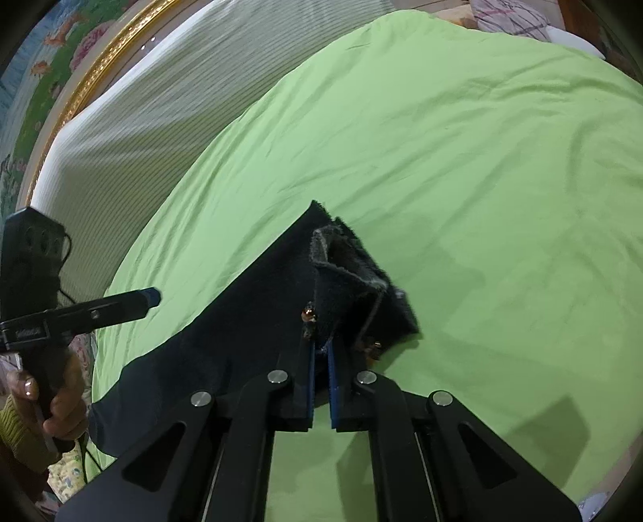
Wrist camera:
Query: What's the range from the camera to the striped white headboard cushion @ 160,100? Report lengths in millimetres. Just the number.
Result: 394
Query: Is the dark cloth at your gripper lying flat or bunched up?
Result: Partly bunched up at the gripper
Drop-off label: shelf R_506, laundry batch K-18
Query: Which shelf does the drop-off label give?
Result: R_506
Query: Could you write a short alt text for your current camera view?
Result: A black two-fingered gripper holds dark fabric over a bed with a light green sheet.
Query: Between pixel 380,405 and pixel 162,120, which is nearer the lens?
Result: pixel 380,405
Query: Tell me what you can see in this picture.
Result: Your gripper's two jaws are on a piece of dark cloth lying on a bright green bed sheet, with a pale striped padded headboard behind it and a hand holding a black device at the left.
